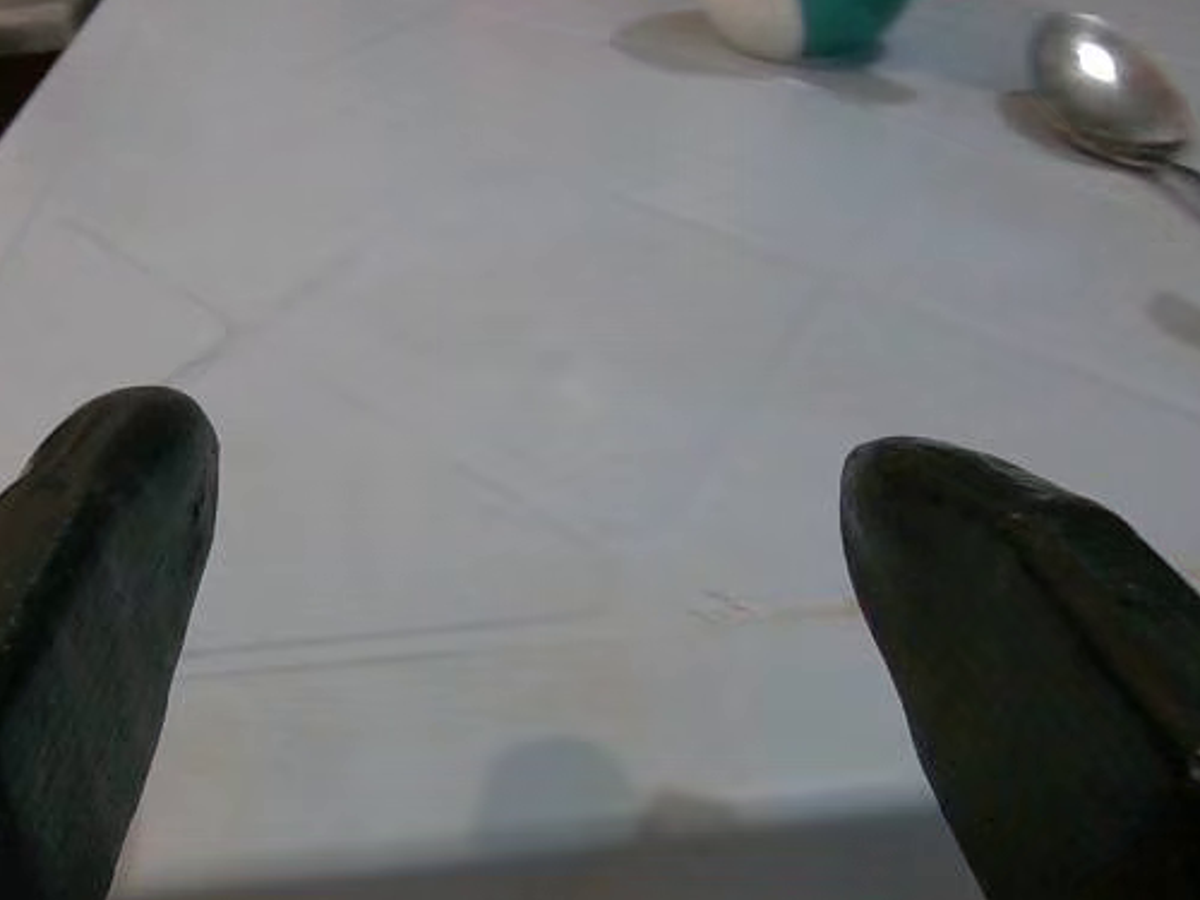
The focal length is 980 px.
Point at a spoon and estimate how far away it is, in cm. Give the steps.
Pixel: (1105, 94)
Edge pixels: (1109, 160), (1168, 79)
Apparent span = √((1168 - 1109)² + (160 - 79)²) = 100 px
Real span ≈ 2.9 cm
Distance = focal length · real span / apparent span = 980 · 2.9 / 100 = 28.4 cm
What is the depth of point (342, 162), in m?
0.302
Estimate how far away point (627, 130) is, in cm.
31.2
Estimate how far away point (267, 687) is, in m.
0.147
